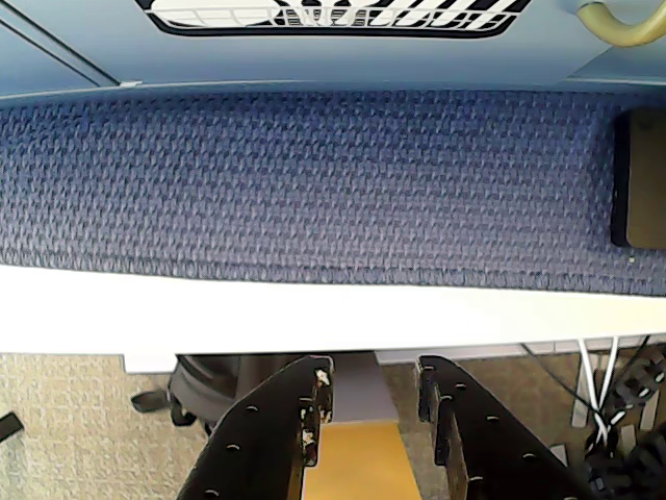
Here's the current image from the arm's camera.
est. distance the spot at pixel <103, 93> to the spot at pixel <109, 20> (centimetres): 8.7
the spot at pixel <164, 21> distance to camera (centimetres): 20.4
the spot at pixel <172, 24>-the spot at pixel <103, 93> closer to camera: spot at pixel <172, 24>
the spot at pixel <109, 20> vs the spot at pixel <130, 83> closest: spot at pixel <109, 20>
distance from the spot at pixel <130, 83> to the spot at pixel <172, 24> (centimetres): 7.9
